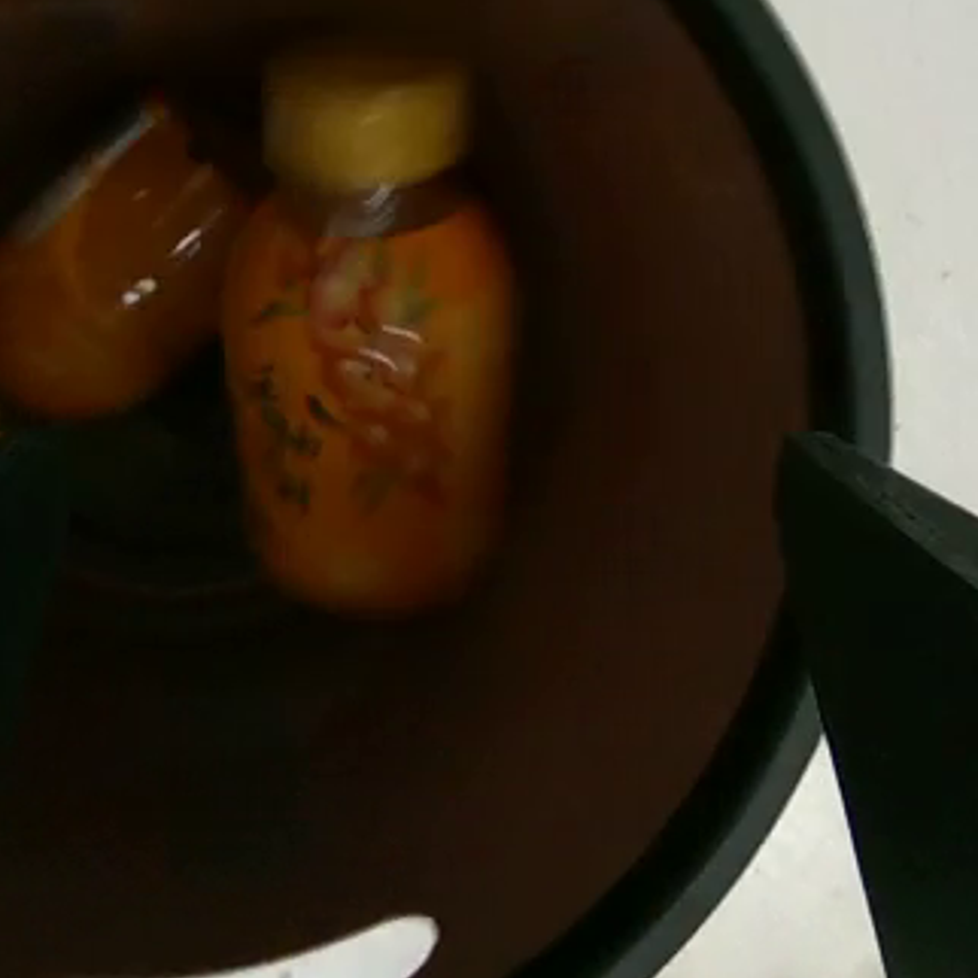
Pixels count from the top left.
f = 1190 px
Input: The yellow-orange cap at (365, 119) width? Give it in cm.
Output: 4.1 cm
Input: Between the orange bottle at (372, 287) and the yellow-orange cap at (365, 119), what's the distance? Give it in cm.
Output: 3.3 cm
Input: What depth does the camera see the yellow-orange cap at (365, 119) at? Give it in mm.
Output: 233 mm
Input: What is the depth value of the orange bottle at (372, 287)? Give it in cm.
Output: 23.4 cm
